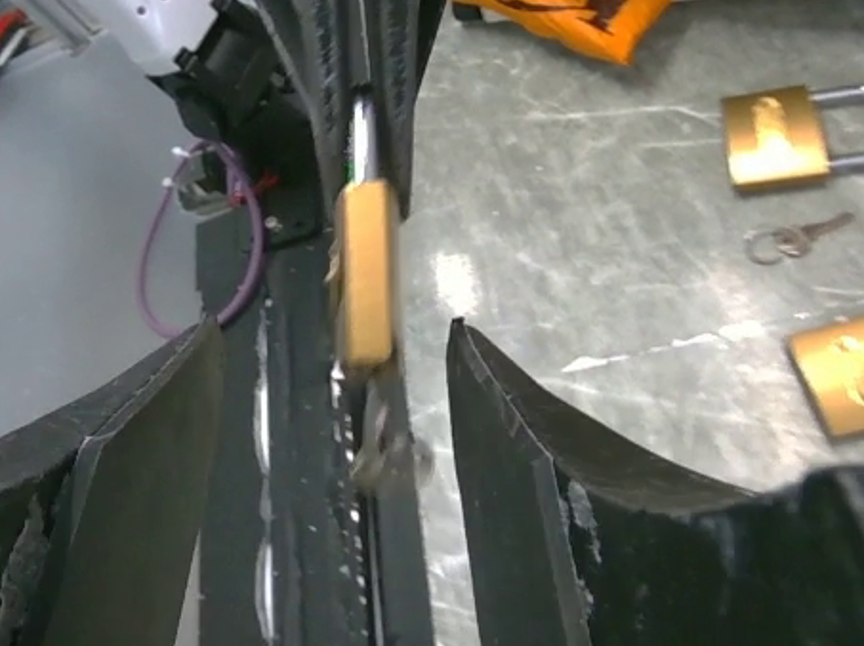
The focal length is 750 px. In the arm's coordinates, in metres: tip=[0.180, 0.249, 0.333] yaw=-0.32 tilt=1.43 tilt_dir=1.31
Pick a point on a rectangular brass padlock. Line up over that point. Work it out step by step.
Rectangular brass padlock: pixel (775, 130)
Spot straight below the gripper: (592, 565)
Offset right in the image ~ 0.149 m
Offset up in the image ~ 0.235 m
Image right, in the arm's axes = (cos(yaw), sin(yaw)) = (cos(-0.32), sin(-0.32)) = (0.949, -0.315)
Image up, in the arm's axes = (-sin(yaw), cos(yaw)) = (0.315, 0.949)
Move = offset right * image right + offset up * image up = 0.149 * (0.949, -0.315) + 0.235 * (0.315, 0.949) = (0.215, 0.176) m
New position = tip + move = (0.180, 0.249) + (0.215, 0.176) = (0.395, 0.425) m
Distance to move = sqrt(0.215**2 + 0.176**2) = 0.278 m
Lined up already (within 0.02 m)? 0.278 >= 0.02, so no
